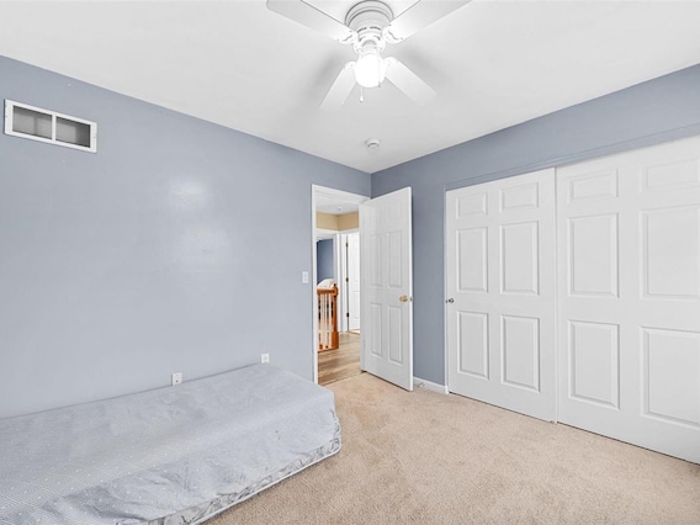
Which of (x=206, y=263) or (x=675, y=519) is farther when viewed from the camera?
(x=206, y=263)

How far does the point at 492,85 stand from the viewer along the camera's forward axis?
2114 millimetres

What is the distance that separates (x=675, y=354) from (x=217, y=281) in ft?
10.6

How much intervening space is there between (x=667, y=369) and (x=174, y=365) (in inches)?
133

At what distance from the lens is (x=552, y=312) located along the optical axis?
2.53 m

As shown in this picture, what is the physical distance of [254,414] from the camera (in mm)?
1863

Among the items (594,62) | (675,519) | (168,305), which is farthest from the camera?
(168,305)

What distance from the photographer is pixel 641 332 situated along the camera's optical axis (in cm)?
216

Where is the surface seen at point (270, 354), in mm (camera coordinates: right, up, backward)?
(-735, -844, -2948)

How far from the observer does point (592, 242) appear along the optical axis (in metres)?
2.36

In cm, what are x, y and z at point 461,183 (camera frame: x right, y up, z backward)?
(106, 76, -307)

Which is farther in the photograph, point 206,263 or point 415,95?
point 206,263

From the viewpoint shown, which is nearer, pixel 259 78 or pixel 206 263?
pixel 259 78

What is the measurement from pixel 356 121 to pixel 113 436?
101 inches

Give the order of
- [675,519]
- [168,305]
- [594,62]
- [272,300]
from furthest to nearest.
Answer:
1. [272,300]
2. [168,305]
3. [594,62]
4. [675,519]

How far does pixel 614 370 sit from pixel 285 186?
3.02 m

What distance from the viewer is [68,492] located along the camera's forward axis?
4.13ft

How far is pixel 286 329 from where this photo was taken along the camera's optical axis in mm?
3064

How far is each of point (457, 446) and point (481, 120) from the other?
2478 millimetres

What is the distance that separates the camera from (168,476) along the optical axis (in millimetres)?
1485

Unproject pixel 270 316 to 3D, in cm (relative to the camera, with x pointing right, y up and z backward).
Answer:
(-74, -49, -296)

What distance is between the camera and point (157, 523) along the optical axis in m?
1.45

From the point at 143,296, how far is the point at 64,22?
1.59m
